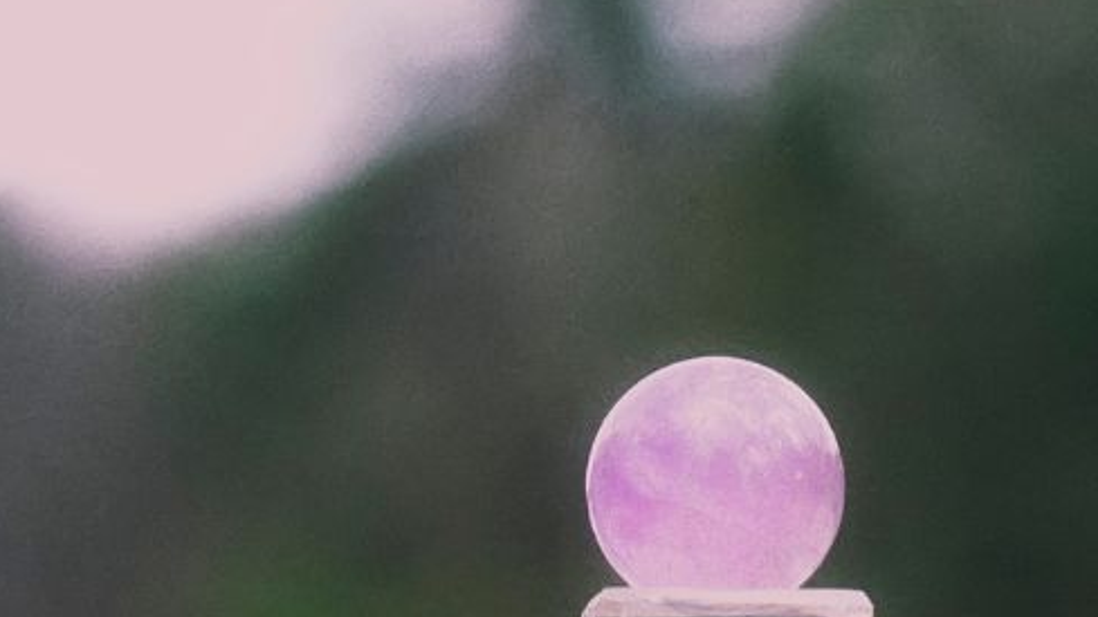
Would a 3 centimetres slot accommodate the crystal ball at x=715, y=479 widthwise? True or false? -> False
